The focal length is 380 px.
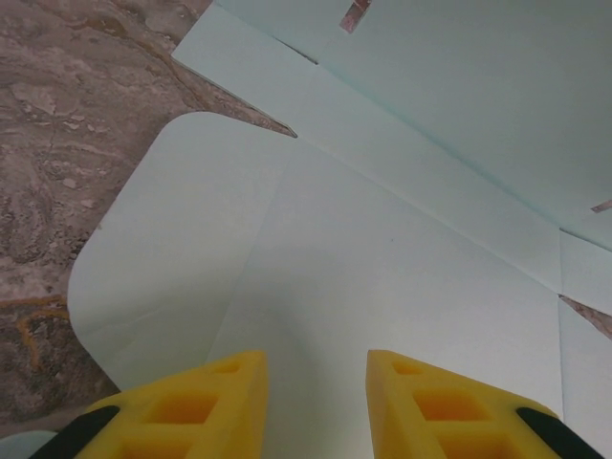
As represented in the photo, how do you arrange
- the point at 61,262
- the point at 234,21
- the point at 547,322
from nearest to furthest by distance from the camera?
the point at 61,262, the point at 234,21, the point at 547,322

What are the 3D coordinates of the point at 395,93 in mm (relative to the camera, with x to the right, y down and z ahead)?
(35, -57, 156)

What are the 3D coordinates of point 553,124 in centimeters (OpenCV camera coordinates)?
(10.0, -4.3, 15.2)

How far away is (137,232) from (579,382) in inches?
7.30

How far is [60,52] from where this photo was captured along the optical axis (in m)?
0.106

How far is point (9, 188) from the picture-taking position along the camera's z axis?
8.9cm

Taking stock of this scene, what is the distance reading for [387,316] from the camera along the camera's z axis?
12.7cm

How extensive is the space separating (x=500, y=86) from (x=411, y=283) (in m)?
0.084

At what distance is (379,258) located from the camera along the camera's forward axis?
13.4 cm

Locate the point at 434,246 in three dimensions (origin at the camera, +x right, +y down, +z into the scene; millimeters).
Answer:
(49, 6, 148)

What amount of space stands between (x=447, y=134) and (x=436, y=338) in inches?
3.55

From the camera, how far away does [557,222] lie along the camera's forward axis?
19.6 centimetres

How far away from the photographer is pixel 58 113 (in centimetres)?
10.0

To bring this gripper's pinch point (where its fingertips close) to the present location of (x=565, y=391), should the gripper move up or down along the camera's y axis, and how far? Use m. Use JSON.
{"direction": "down", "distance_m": 0.032}

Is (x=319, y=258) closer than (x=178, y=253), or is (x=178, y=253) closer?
(x=178, y=253)

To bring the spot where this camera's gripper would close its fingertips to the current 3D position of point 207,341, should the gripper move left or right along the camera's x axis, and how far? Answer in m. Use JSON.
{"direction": "left", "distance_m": 0.029}

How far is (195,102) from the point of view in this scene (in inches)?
4.76

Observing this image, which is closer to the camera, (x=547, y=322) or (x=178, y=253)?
(x=178, y=253)

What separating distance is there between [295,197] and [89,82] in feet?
0.228

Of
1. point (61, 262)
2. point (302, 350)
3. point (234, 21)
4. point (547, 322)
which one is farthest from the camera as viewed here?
point (547, 322)

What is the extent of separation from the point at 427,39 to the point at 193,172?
0.316ft

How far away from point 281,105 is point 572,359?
165 millimetres

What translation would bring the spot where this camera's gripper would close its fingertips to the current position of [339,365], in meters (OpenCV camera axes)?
(0.008, 0.006, 0.020)

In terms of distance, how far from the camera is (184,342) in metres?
0.096

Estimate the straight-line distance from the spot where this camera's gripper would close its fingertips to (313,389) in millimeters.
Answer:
18

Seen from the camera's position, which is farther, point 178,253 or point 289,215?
point 289,215

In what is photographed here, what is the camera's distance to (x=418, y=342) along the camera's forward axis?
129mm
